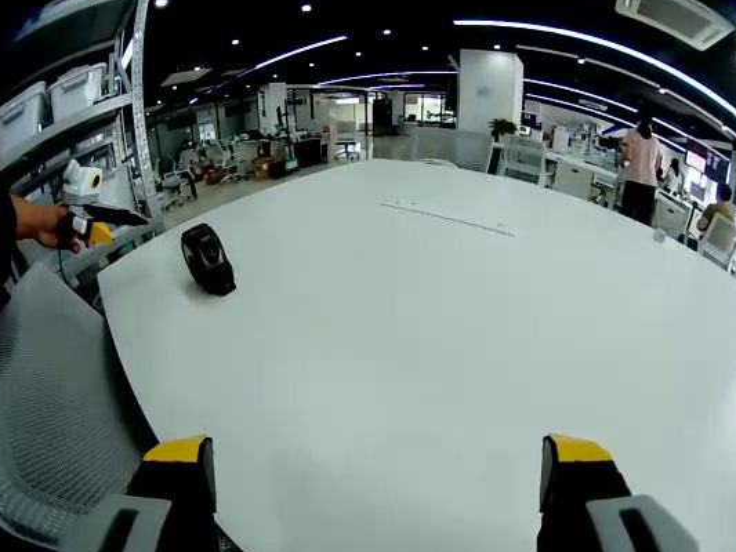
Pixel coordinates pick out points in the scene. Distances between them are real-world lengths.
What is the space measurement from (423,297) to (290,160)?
5027 millimetres

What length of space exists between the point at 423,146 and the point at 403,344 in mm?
1304

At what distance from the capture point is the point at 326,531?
5.12 inches

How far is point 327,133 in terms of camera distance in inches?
207.40

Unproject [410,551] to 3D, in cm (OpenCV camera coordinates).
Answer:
(2.4, 16.6, 11.7)

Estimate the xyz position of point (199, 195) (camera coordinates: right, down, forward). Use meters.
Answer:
(-2.856, -1.432, 4.257)

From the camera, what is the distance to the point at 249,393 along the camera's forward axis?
22.8 cm

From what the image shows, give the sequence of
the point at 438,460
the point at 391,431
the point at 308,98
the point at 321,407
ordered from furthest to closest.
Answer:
1. the point at 308,98
2. the point at 321,407
3. the point at 391,431
4. the point at 438,460

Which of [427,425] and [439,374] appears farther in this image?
[439,374]

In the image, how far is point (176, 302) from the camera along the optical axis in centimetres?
35.4

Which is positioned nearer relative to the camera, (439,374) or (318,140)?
(439,374)

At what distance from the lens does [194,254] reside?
349mm

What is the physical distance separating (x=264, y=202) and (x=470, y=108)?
5953 millimetres

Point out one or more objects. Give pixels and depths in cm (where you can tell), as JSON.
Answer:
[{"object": "mesh chair", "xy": [43, 417]}, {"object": "tape measure", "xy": [207, 255], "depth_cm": 34.5}]

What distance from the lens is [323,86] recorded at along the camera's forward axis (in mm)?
5727

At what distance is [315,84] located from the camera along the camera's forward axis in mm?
5713

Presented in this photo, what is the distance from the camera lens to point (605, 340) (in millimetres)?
259

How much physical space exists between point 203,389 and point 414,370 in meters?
0.201
